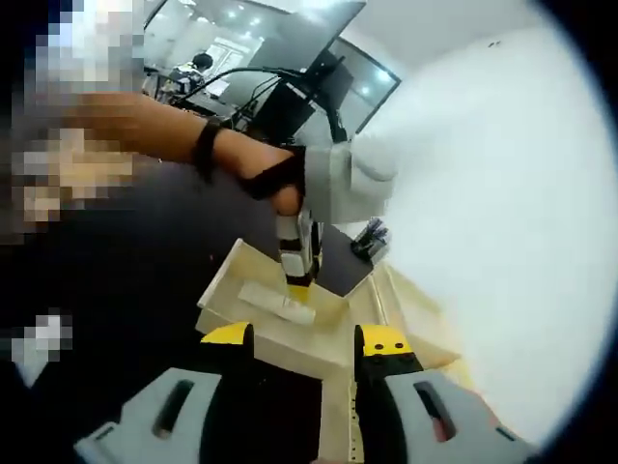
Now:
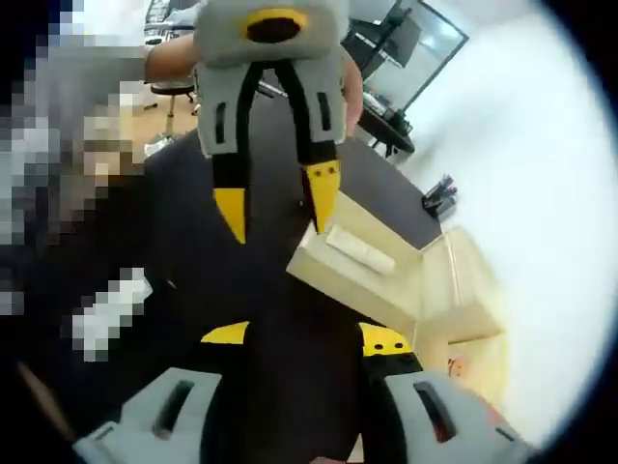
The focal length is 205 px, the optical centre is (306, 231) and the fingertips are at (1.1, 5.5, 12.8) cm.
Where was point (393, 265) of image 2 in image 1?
[314, 315]
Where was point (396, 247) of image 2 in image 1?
[315, 297]
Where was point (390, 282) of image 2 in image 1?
[313, 333]
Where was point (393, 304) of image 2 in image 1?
[317, 355]
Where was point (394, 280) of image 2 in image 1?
[317, 331]
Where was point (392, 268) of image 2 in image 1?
[313, 318]
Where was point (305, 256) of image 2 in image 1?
[208, 313]
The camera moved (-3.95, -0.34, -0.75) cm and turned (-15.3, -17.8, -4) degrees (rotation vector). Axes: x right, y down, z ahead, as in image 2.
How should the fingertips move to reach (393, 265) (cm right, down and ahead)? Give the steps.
Match in image 1: (314, 315)
Lens distortion: too large to triangulate
Estimated depth ≈ 29.9 cm
Right of the camera ≈ 13.7 cm
Down from the camera ≈ 5.3 cm
From the fingertips = (right, down, depth) − fingertips = (13.7, 5.3, 29.9) − (1.1, 5.5, 12.8) = (12.6, -0.2, 17.1) cm
Between the fingers? no
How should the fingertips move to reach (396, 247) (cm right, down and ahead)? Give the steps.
Match in image 1: (315, 297)
Lens distortion: too large to triangulate
Estimated depth ≈ 31.0 cm
Right of the camera ≈ 14.6 cm
Down from the camera ≈ 2.6 cm
From the fingertips = (right, down, depth) − fingertips = (14.6, 2.6, 31.0) − (1.1, 5.5, 12.8) = (13.5, -2.9, 18.2) cm
Between the fingers? no
